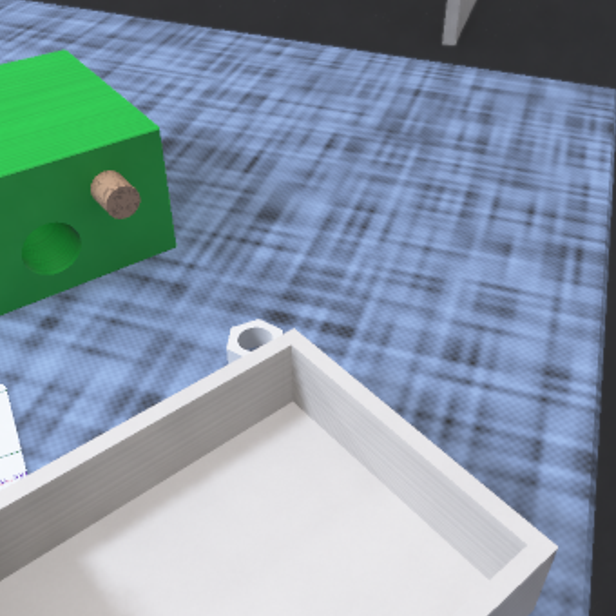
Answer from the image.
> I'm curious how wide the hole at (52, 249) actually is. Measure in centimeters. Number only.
1.9
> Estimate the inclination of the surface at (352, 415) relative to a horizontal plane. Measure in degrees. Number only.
90
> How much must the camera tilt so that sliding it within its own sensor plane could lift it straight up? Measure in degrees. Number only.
41
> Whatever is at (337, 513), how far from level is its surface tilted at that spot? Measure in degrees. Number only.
0
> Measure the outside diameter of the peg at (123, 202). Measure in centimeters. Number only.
1.1
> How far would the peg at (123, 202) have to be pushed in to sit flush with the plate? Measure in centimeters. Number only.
1.1
